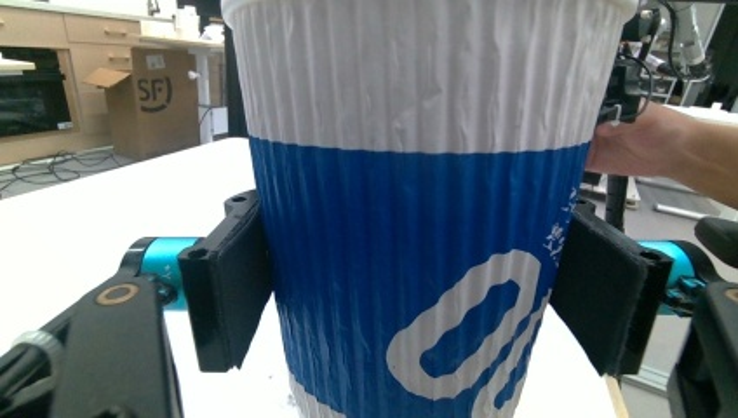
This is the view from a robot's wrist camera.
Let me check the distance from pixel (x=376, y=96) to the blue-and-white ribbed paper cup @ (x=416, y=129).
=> 7 millimetres
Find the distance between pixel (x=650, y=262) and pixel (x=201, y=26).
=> 2648 millimetres
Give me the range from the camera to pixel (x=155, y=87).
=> 2259 millimetres
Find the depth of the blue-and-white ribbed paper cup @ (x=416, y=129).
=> 55 millimetres
